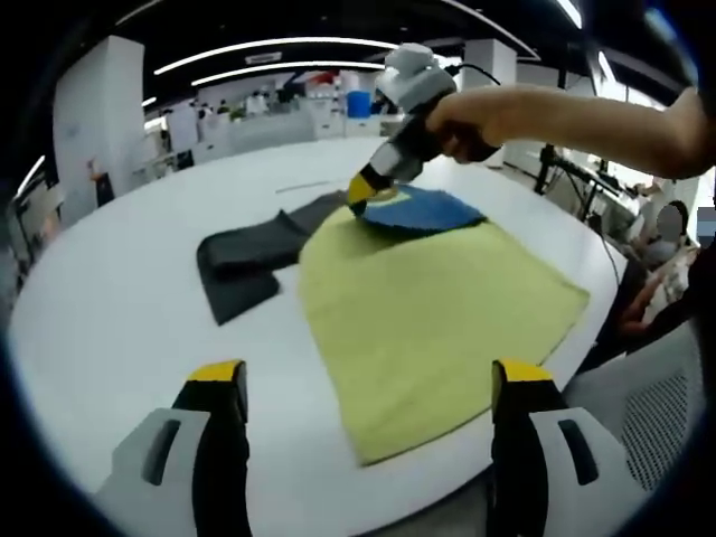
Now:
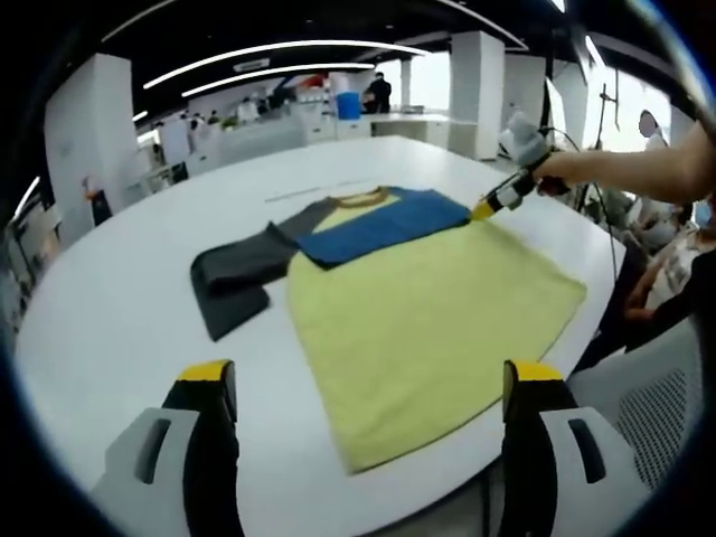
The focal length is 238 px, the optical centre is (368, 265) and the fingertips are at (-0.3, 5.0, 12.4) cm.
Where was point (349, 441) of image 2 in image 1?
[358, 433]
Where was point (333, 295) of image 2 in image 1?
[344, 286]
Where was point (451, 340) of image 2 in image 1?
[458, 337]
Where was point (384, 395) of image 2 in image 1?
[390, 390]
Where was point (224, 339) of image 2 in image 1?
[230, 323]
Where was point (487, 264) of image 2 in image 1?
[492, 266]
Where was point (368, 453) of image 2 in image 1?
[377, 446]
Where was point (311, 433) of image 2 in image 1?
[321, 422]
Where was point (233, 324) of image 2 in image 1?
[240, 309]
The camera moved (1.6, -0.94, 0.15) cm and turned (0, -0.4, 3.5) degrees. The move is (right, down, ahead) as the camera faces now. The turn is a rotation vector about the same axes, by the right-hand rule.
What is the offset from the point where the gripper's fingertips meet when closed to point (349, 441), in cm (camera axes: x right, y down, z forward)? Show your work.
Same point in image 1: (358, 433)
Lens distortion: too large to triangulate
Depth by eye ≈ 14.7 cm
Right of the camera ≈ -1.4 cm
Down from the camera ≈ 13.7 cm
Offset = (right, down, depth) - fingertips = (-1.4, 13.7, 14.7) - (-0.3, 5.0, 12.4) = (-1.1, 8.7, 2.3) cm
Between the fingers? no
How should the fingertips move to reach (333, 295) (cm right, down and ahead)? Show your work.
Same point in image 1: (344, 286)
Lens distortion: small
With the camera's turn undone = (344, 286) rotated by (0, 0.4, -3.5) degrees = (347, 287)
Shift in x = 347 - 333 = 14 px
Pixels from centre = 347 - 368 = -21 px
Depth = (focal length × move right - pixels from centre × move ahead) / shift = (238 × 1.6 - (-21) × 0.15) / 14 = (380.8 - (-3.15)) / 14 = 383.95 / 14 = 27.4 cm
Right of the camera = (x - centre x) × depth / focal length = (333 - 368) × 27.4 / 238 = -4.0 cm
Down from the camera = (y - centre y) × depth / focal length = (295 - 265) × 27.4 / 238 = 3.5 cm
Offset = (right, down, depth) - fingertips = (-4.0, 3.5, 27.4) - (-0.3, 5.0, 12.4) = (-3.7, -1.5, 15.0) cm
Between the fingers? no
